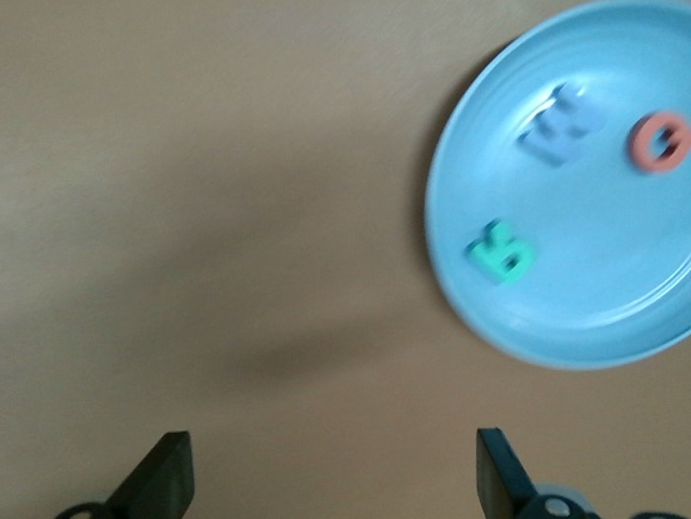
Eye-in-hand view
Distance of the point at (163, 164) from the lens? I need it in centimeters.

26.7

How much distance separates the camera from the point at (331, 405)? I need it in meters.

0.312

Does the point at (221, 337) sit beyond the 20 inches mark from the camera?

no

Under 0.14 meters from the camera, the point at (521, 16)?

no

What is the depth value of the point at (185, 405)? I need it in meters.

0.311

